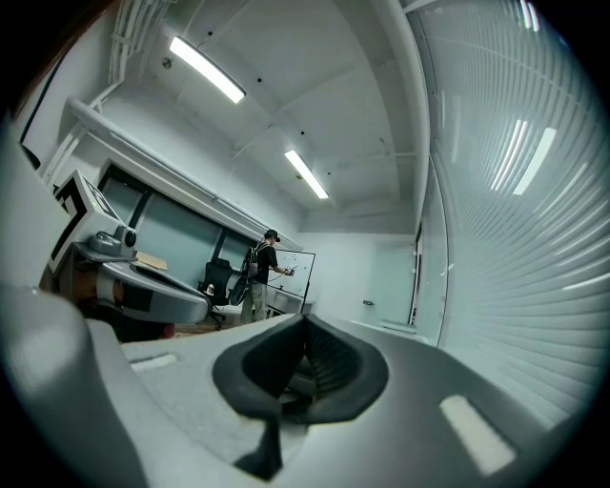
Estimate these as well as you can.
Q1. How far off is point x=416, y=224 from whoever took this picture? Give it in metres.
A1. Depth: 2.505 m.

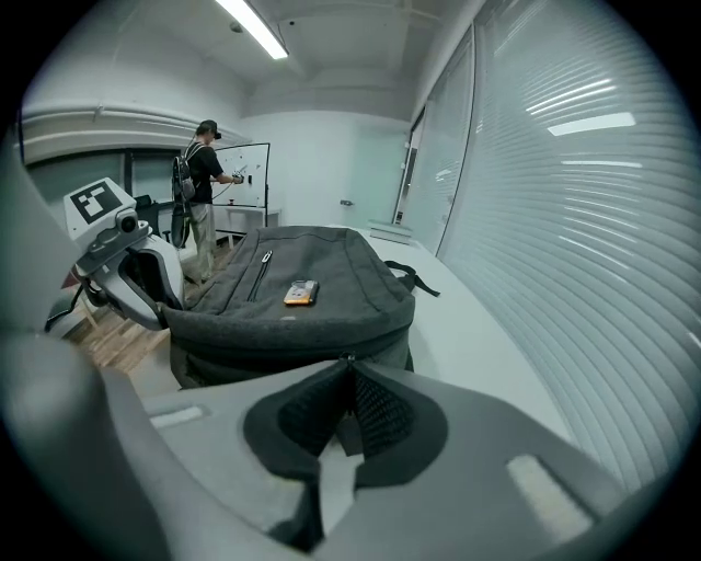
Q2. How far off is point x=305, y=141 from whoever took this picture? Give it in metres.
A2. Depth: 2.286 m.

